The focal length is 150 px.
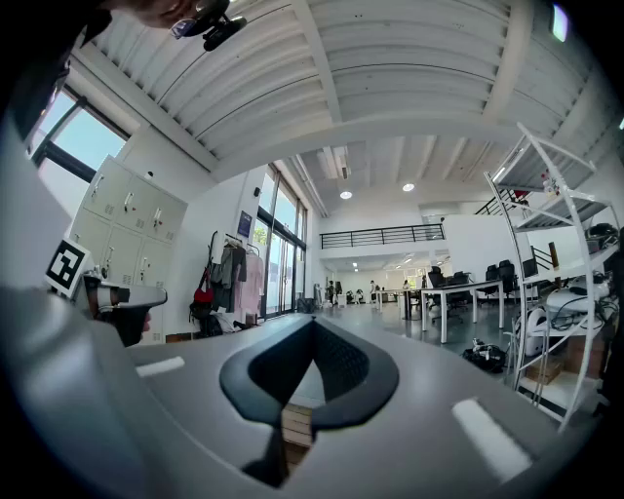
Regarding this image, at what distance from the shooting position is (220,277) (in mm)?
1705

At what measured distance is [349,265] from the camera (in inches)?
286.07

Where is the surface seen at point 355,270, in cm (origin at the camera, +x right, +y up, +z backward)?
(203.1, -126.9, -743.0)

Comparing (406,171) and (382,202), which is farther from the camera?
(382,202)

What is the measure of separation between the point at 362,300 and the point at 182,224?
7.410 m

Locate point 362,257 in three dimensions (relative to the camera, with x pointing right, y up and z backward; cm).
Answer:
(213.5, -54.8, -664.8)

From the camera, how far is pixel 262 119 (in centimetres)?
135.2

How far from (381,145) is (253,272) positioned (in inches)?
224.34

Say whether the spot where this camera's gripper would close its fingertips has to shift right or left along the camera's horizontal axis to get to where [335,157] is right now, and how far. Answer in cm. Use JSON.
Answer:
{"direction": "right", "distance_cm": 70.2}

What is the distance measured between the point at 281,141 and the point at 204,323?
2.333 metres

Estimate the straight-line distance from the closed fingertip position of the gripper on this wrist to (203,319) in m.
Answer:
2.061

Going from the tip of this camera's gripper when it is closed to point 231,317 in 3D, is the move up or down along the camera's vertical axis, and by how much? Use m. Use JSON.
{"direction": "down", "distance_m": 1.092}

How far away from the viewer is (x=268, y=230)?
3.879 m

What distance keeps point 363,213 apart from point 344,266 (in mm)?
2791

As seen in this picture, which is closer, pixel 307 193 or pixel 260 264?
pixel 260 264

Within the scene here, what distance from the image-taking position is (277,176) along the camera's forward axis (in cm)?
439.2

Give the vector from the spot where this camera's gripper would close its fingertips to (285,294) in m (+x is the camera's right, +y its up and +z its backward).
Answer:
(-0.963, -1.479, -4.326)

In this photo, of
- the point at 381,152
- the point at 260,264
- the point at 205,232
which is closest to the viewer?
the point at 205,232

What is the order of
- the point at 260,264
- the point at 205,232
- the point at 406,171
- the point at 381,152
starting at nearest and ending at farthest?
the point at 205,232 < the point at 260,264 < the point at 381,152 < the point at 406,171

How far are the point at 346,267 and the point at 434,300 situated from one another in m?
4.338

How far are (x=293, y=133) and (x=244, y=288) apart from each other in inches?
85.28

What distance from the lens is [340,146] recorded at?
4288mm

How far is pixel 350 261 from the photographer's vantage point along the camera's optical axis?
22.983ft

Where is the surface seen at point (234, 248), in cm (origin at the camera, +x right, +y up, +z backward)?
(-114.2, -2.9, -190.6)

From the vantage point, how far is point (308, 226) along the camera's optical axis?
666.8cm

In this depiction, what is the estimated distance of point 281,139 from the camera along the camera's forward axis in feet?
4.802

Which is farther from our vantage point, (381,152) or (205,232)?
(381,152)
